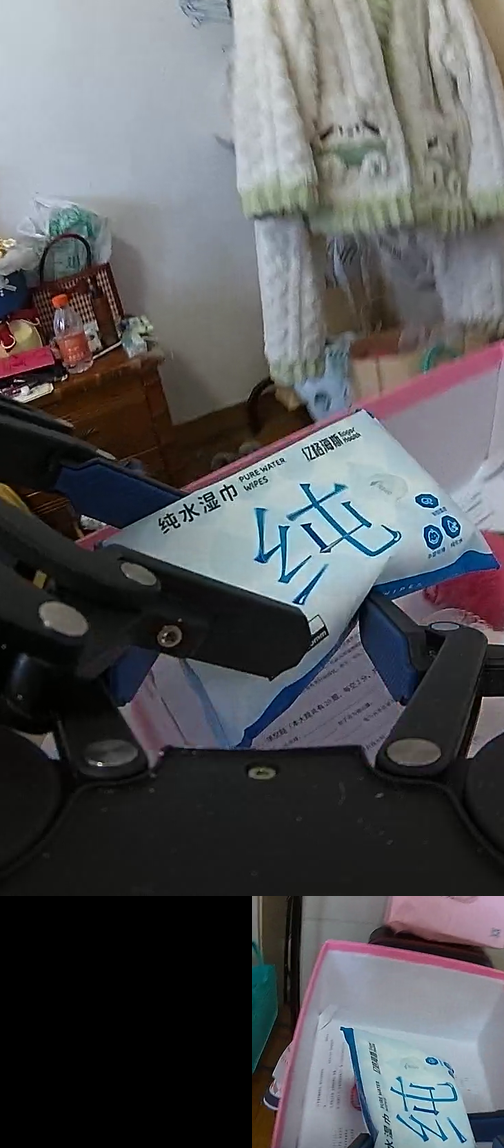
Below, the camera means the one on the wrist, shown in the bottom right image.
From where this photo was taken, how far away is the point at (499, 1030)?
34.8 cm
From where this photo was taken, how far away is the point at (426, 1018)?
38.8 cm
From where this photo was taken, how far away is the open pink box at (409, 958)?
34.3 cm
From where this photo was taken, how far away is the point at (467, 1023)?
39.0 cm
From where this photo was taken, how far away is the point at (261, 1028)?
94.9 cm
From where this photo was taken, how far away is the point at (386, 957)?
34.1 cm
